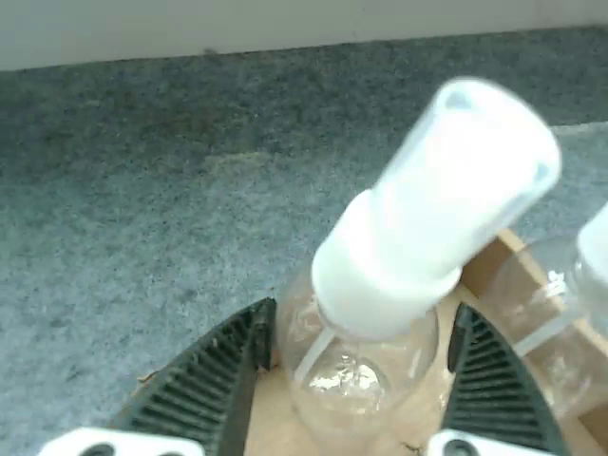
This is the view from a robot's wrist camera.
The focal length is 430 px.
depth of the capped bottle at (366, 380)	4.0 inches
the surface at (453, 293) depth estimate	7.7 inches
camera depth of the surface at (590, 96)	10.3 inches
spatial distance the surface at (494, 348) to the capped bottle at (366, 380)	1.2 inches
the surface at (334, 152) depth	9.7 inches
